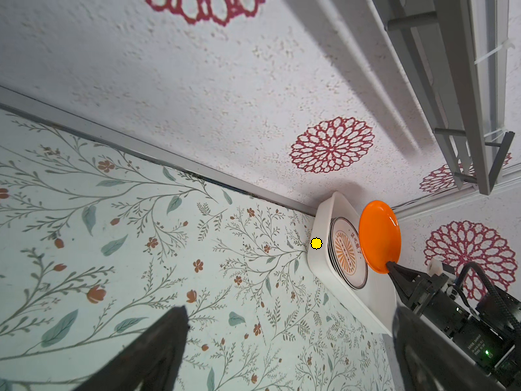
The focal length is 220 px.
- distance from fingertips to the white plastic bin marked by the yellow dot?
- 0.421 m
